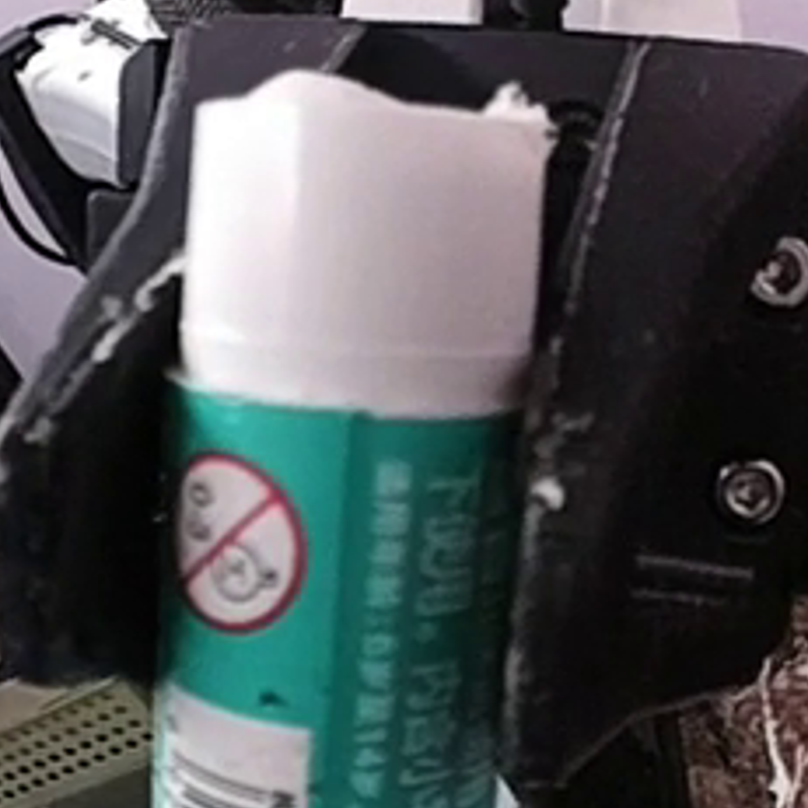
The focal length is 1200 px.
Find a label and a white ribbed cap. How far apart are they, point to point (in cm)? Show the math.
Label: at (341, 540), depth ≈ 6.4 cm
White ribbed cap: at (365, 225), depth ≈ 6.1 cm
Offset in the image plane ≈ 1.6 cm
Depth offset = 6.4 − 6.1 = 0.3 cm
Total distance = √(offset in the image plane² + depth offset²) = √(1.6² + 0.3²) = 1.6 cm
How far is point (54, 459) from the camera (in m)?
0.066
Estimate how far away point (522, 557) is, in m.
0.061
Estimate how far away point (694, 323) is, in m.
0.074
